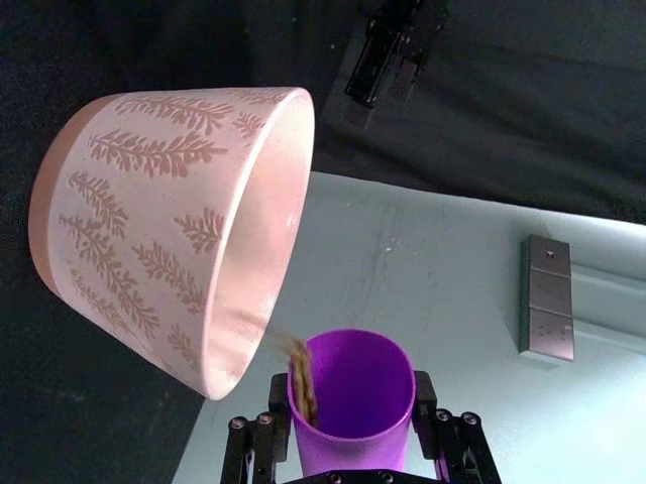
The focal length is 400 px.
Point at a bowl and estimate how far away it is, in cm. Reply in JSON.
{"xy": [152, 232], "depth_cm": 11.8}
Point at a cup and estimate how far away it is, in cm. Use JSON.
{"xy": [353, 387], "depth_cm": 17.3}
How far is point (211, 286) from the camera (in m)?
0.11
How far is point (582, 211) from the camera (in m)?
0.86
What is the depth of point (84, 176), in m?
0.13
